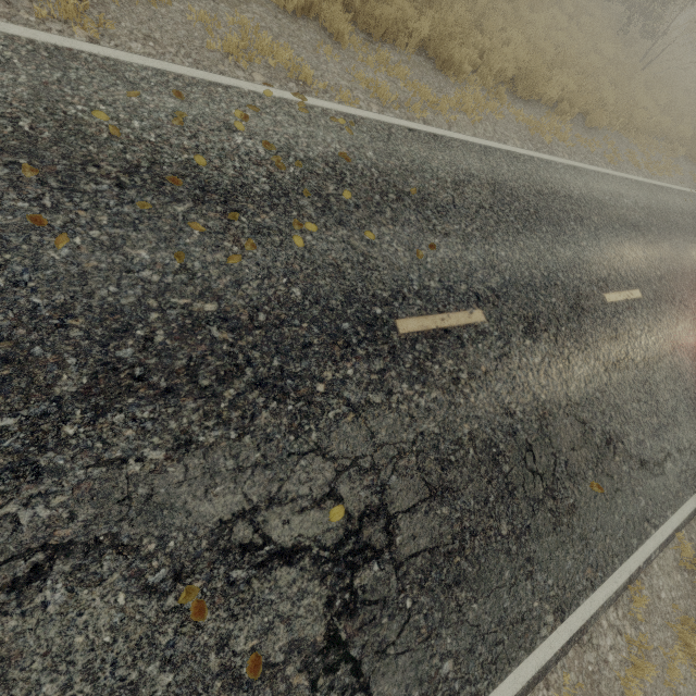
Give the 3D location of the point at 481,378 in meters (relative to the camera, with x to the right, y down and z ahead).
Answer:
(1.67, 0.39, 4.36)

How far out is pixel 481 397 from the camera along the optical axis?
425 centimetres

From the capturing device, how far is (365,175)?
15.9ft

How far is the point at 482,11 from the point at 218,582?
544 inches

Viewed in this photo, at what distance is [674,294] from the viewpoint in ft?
26.6

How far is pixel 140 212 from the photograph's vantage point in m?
3.20

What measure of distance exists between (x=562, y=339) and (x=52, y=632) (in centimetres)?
639

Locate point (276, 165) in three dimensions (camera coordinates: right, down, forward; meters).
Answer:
(-0.85, -2.17, 4.14)

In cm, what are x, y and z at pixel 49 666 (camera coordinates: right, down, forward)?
(-173, 185, 202)

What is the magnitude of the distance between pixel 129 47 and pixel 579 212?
8.28 m

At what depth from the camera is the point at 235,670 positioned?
7.84ft

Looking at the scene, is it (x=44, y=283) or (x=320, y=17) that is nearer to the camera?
(x=44, y=283)

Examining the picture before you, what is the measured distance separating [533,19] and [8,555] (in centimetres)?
1673

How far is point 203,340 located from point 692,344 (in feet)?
32.3

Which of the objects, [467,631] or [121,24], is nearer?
[467,631]

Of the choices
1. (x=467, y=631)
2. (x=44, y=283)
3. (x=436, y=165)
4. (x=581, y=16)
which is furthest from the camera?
(x=581, y=16)

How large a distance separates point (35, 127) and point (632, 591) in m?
8.30

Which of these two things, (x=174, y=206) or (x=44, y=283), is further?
(x=174, y=206)

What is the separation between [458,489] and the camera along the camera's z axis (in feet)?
12.0

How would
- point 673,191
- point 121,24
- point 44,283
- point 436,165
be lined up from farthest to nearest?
point 673,191, point 436,165, point 121,24, point 44,283

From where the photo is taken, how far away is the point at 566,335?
5.52 m

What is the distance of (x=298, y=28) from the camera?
19.0 feet

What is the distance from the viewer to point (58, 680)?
2.02 metres
